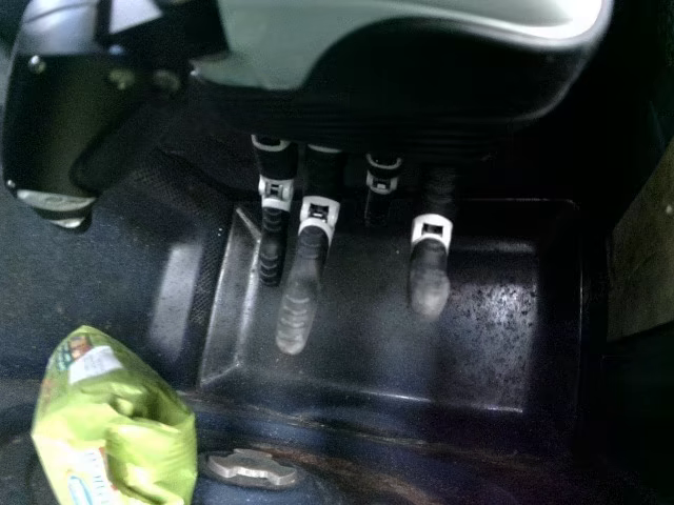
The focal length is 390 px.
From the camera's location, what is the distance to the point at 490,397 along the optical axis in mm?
272

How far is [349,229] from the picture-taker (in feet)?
1.156

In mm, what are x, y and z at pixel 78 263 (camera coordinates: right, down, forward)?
(-194, 25, 230)

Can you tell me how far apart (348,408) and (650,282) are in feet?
0.801

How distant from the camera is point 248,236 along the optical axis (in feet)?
1.227

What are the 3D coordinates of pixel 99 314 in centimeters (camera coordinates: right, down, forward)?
(-18.9, 6.5, 24.6)

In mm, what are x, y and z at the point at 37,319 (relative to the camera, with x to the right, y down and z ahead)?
(-206, 60, 195)

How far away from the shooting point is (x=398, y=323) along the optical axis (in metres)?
0.316

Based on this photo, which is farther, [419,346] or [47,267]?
[419,346]

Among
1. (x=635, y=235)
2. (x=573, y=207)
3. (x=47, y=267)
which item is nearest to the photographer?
(x=635, y=235)

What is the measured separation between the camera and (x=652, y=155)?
0.124m

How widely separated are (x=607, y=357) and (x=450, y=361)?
0.139m

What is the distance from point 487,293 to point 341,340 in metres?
0.130

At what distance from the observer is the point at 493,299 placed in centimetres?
29.9

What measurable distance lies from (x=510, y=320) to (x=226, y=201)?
27.5 cm

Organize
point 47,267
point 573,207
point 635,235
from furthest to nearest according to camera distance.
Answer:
point 573,207, point 47,267, point 635,235

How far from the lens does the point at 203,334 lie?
0.336 m

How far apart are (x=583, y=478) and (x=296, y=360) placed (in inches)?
9.77

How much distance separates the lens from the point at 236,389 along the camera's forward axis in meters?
0.321

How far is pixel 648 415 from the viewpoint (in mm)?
108

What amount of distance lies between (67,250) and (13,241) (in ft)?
0.147

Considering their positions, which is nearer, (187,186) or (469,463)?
(469,463)
